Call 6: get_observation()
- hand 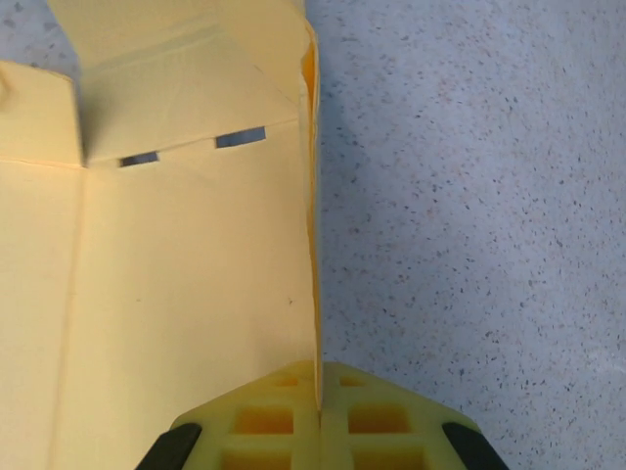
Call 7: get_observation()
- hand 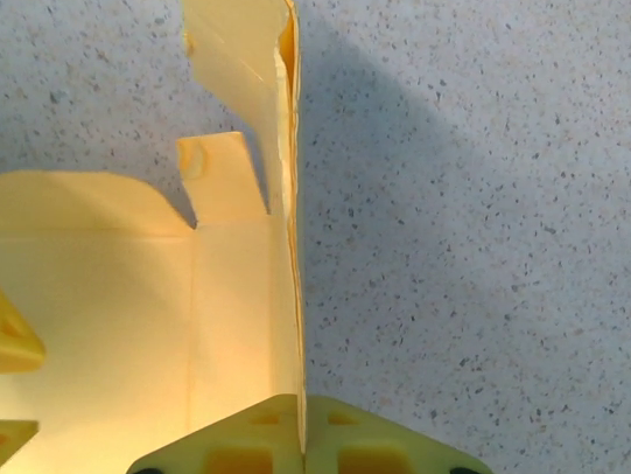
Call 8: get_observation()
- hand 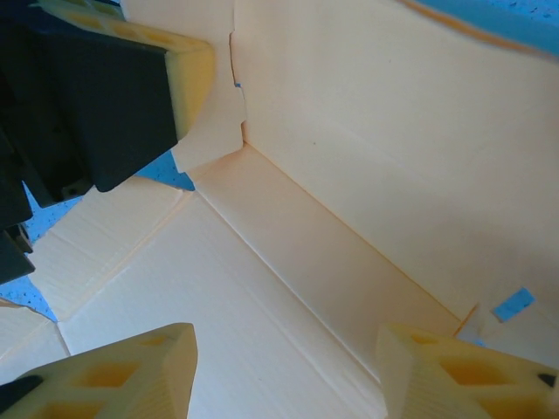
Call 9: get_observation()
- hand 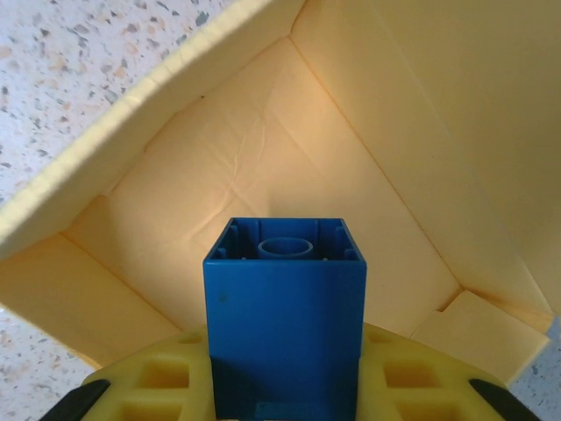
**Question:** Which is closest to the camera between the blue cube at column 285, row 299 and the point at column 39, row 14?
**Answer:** The blue cube at column 285, row 299

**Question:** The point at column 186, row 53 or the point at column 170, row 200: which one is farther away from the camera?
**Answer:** The point at column 170, row 200

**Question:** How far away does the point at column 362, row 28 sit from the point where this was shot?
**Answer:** 9.0 cm

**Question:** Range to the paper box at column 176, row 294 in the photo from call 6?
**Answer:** 15.5 cm

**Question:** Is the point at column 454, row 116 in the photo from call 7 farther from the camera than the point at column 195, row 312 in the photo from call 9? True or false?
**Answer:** True

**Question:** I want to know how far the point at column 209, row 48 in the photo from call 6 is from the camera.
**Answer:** 16.3 cm

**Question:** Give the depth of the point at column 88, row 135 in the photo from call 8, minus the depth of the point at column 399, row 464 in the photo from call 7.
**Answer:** 4.2 cm

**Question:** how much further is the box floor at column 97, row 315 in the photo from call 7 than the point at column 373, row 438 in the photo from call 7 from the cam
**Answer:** 11.6 cm

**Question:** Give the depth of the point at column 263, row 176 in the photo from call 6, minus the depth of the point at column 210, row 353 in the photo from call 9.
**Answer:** 9.0 cm

